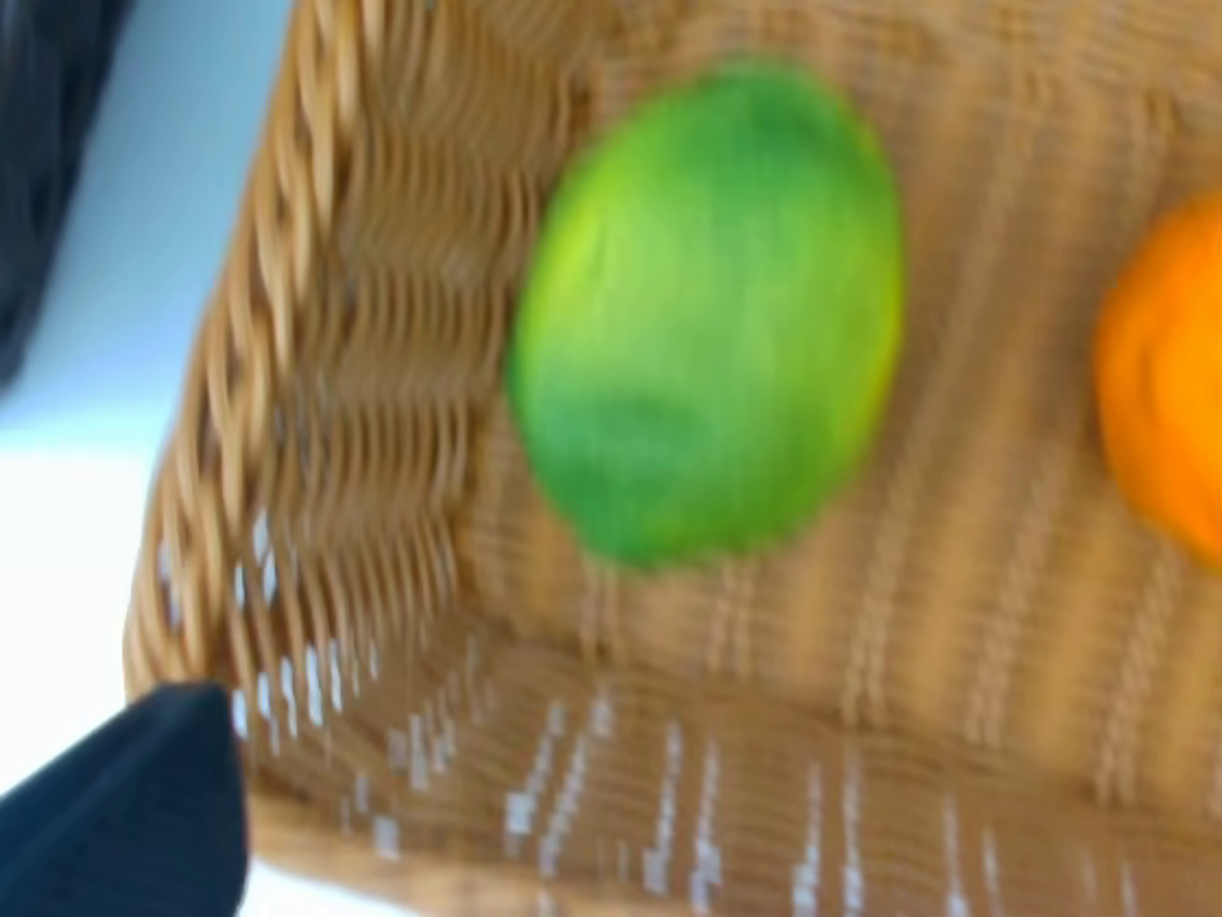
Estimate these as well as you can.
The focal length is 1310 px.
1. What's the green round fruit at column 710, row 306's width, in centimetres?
~6.1 cm.
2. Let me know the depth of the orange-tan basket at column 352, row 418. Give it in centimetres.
~20.8 cm.
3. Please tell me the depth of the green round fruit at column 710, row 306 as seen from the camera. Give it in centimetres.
~19.2 cm.
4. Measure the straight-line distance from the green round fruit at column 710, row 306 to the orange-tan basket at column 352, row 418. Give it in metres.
~0.061 m.
